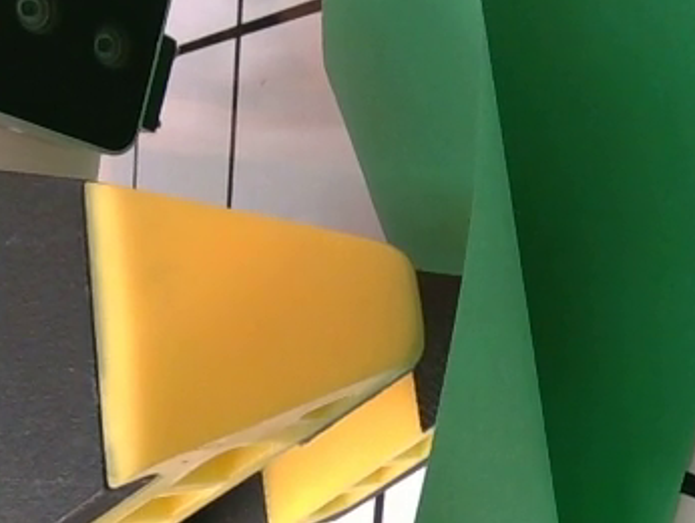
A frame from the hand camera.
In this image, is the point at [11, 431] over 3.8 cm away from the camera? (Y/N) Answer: Y.
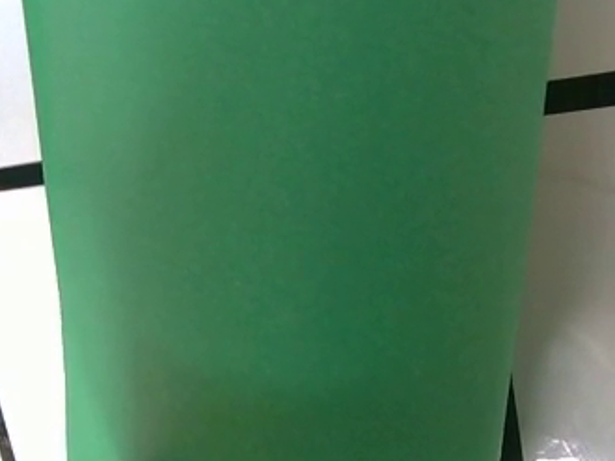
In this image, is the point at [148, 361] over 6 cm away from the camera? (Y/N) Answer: Y.
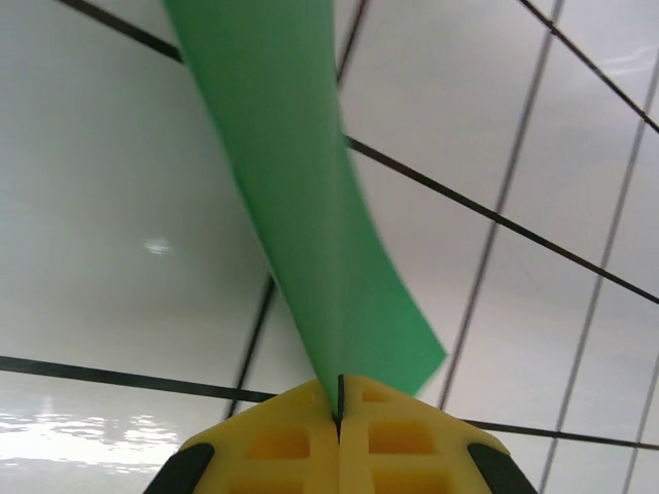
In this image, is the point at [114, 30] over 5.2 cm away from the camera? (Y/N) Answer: Y.
